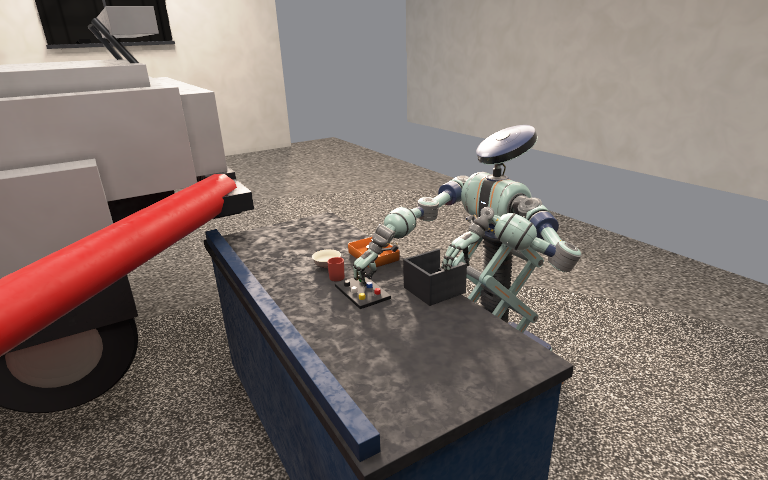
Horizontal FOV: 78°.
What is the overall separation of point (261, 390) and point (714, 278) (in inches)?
136.54

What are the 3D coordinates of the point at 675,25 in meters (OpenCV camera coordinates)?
(3.432, -2.525, 5.592)

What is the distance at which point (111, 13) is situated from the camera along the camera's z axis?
217.3cm

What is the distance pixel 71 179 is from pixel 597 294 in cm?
331.1

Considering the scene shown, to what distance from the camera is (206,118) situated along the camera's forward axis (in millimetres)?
2341

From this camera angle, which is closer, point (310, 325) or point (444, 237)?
point (310, 325)

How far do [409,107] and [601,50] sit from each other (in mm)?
4817

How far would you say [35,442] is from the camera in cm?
236.8

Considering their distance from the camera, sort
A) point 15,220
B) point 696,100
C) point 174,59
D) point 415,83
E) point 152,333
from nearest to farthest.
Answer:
point 15,220, point 152,333, point 696,100, point 174,59, point 415,83

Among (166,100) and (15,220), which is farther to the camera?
(166,100)

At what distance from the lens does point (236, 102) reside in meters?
8.002

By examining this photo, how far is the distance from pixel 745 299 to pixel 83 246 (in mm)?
3996

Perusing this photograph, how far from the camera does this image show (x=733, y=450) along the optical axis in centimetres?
217.9

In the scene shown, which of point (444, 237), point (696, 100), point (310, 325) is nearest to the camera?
point (310, 325)

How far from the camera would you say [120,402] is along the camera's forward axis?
2613 millimetres

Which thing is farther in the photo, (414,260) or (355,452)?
(414,260)

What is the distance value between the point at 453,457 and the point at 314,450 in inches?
19.44

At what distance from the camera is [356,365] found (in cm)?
149.7

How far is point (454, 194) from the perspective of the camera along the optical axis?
2.274m

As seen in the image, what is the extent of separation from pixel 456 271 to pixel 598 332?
5.661 feet

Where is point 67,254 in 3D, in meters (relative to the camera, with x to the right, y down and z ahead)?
(-0.968, 0.044, 1.453)

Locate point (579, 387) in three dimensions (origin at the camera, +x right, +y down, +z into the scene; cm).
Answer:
(106.9, 80.7, 259.7)

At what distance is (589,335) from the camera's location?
3.035m
